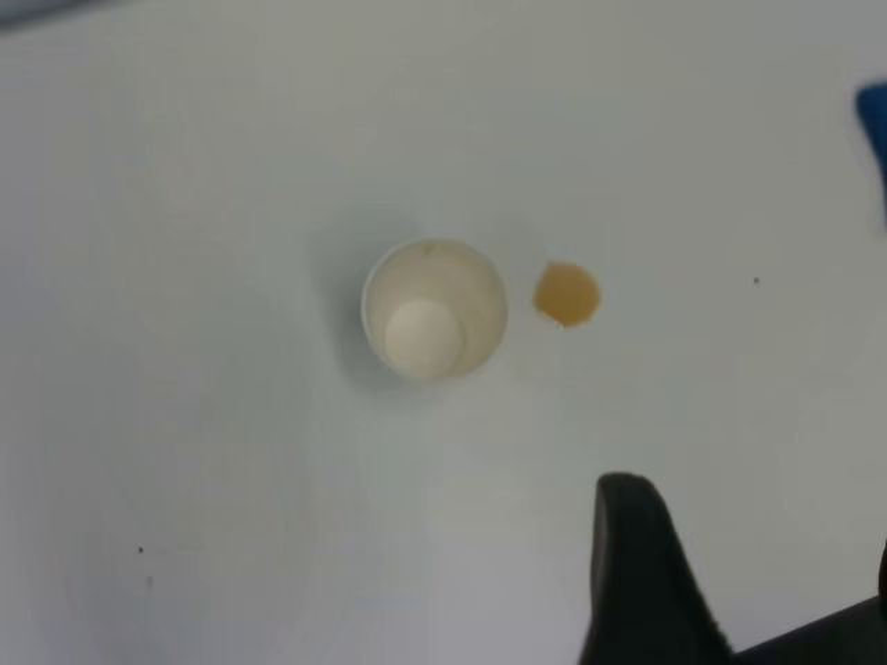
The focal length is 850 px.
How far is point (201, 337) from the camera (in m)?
0.601
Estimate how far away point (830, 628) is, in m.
0.615
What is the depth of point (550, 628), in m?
0.594
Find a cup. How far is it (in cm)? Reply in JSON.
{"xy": [433, 304], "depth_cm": 61.4}
